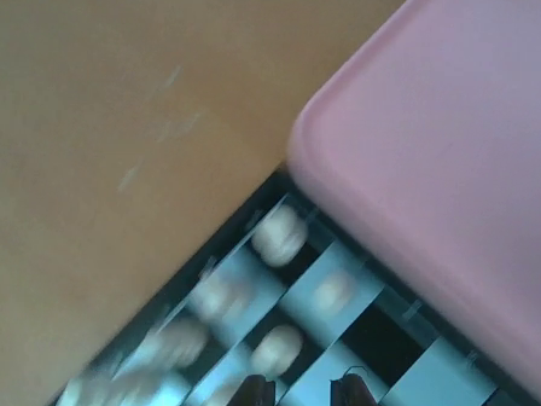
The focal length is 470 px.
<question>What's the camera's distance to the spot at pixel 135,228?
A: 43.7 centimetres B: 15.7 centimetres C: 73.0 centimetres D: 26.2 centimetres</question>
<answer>D</answer>
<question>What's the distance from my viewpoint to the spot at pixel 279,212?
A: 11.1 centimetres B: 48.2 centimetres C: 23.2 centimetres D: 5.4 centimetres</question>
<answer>C</answer>
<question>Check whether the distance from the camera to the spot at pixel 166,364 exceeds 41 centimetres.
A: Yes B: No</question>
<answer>B</answer>
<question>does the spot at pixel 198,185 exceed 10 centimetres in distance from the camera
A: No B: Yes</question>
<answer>B</answer>
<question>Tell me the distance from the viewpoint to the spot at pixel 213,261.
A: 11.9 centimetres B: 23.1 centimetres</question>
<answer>B</answer>
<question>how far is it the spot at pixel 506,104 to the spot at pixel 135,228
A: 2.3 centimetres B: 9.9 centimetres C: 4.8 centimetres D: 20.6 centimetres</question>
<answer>D</answer>
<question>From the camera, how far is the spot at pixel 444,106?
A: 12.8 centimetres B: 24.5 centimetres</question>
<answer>B</answer>
